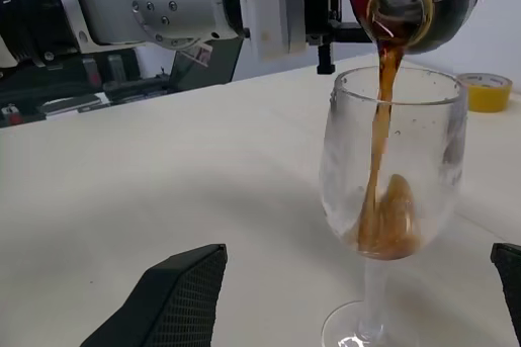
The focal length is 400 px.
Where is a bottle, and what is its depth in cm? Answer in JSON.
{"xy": [415, 13], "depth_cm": 16.9}
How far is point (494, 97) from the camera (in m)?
0.625
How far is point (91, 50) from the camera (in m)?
0.276
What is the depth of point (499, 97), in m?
0.626
